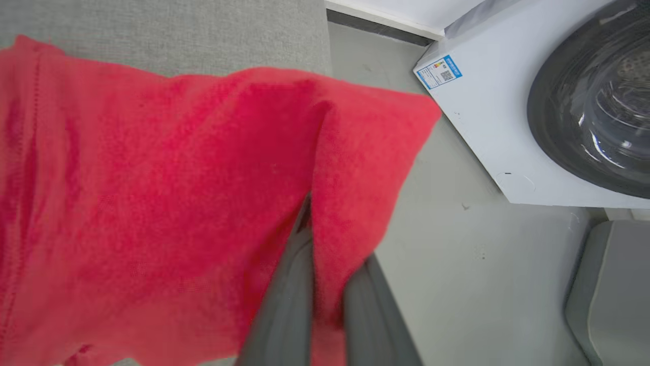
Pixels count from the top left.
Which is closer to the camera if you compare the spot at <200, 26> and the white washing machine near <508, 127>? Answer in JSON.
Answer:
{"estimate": "spot at <200, 26>"}
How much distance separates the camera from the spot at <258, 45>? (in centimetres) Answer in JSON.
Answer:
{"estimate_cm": 18.7}
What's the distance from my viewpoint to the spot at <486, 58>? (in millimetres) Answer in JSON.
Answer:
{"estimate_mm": 535}
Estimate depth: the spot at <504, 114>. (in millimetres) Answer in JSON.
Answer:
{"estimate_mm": 606}
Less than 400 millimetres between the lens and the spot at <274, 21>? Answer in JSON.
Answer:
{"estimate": true}
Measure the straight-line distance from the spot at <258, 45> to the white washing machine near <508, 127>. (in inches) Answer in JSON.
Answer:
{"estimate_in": 26.8}
